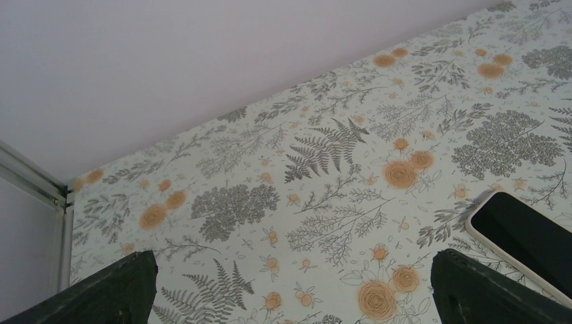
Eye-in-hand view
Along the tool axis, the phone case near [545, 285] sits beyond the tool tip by 148 mm.
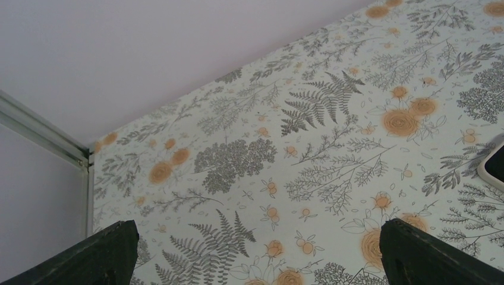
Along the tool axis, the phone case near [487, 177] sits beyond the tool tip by 165 mm.
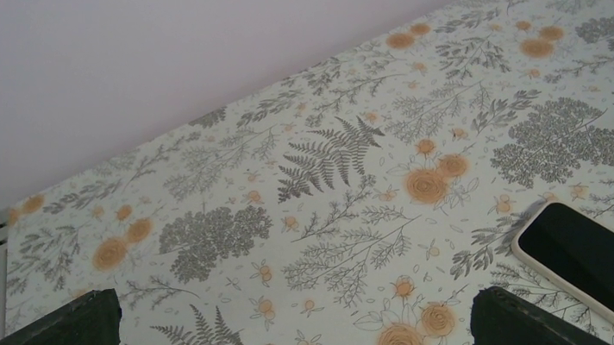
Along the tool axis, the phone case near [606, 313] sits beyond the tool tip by 156 mm.
